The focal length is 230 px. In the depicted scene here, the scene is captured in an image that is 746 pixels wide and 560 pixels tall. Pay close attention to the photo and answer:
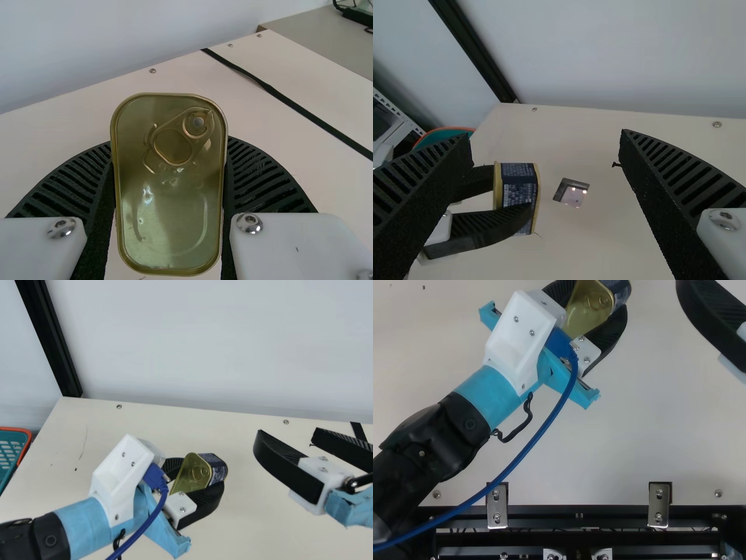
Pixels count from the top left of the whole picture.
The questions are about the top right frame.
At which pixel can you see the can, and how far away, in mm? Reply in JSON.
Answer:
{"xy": [517, 190], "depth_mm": 246}

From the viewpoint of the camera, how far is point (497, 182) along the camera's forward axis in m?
0.24

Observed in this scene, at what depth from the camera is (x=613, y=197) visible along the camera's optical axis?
41.0cm

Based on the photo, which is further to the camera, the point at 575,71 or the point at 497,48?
the point at 497,48

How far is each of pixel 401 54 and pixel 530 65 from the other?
60.3 centimetres

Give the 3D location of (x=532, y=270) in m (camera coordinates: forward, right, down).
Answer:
(0.381, -0.046, 0.219)

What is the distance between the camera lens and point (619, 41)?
458 mm

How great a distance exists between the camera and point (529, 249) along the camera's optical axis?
405 millimetres

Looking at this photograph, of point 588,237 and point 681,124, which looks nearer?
point 588,237

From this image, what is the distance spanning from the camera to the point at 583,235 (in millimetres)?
386

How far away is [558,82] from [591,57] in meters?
0.14

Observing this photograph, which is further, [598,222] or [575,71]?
[575,71]

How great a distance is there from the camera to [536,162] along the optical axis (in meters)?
0.54

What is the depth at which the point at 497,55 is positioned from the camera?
65.7 centimetres

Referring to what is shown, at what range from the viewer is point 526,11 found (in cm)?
50.2

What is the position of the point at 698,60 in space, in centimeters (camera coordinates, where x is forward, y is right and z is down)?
(41.5, 25.4, -14.5)

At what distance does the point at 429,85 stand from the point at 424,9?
0.43 metres

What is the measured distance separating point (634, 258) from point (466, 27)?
0.64 meters
